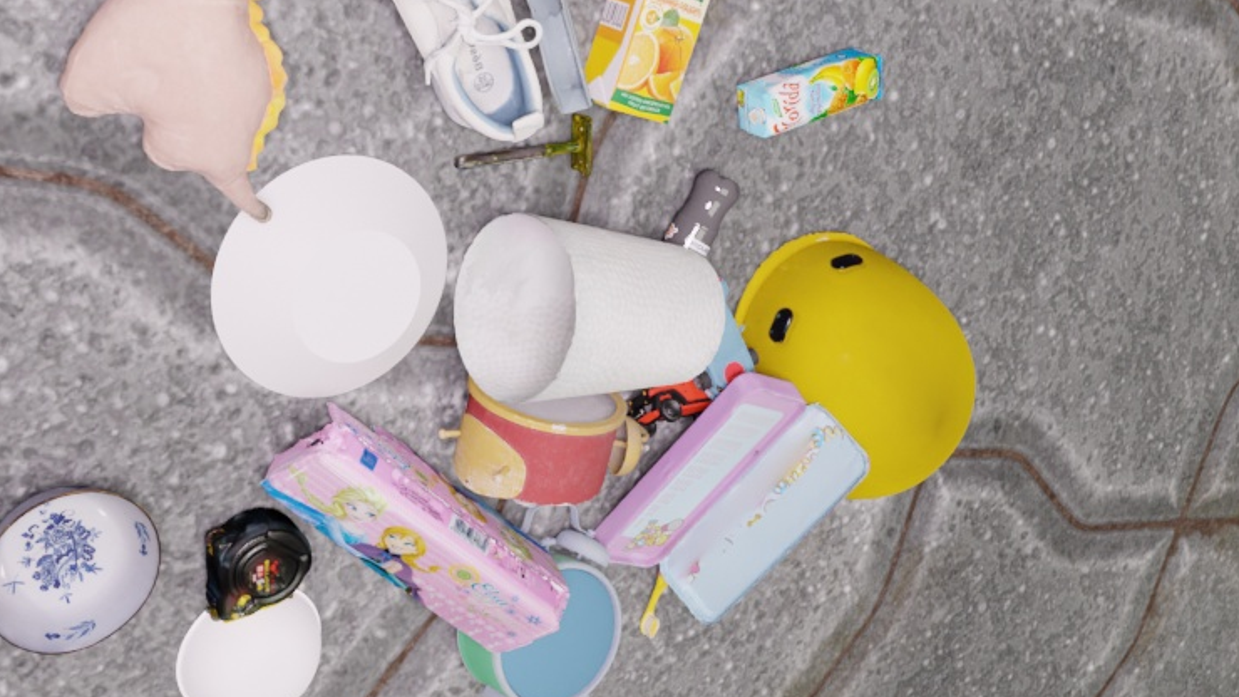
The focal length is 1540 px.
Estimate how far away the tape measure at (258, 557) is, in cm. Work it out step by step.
Opposite edges: (253, 507), (253, 613)
True size: about 7.4 cm
Apparent size = 613 - 507 = 106 px
Distance from the camera = focal length * true size / apparent size = 1540 * 7.4 / 106 = 107.5 cm
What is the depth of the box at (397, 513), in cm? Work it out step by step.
Opposite edges: (300, 441), (555, 632)
True size: about 22.8 cm
Apparent size = sqrt((555 - 300)^2 + (632 - 441)^2) = 319 px
Distance from the camera = focal length * true size / apparent size = 1540 * 22.8 / 319 = 110.1 cm
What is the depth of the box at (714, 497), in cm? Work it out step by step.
Opposite edges: (831, 413), (658, 595)
True size: about 20.4 cm
Apparent size = sqrt((831 - 658)^2 + (595 - 413)^2) = 251 px
Distance from the camera = focal length * true size / apparent size = 1540 * 20.4 / 251 = 125.2 cm
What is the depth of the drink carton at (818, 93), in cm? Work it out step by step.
Opposite edges: (738, 117), (882, 66)
True size: about 12.0 cm
Apparent size = sqrt((882 - 738)^2 + (117 - 66)^2) = 153 px
Distance from the camera = focal length * true size / apparent size = 1540 * 12.0 / 153 = 120.8 cm
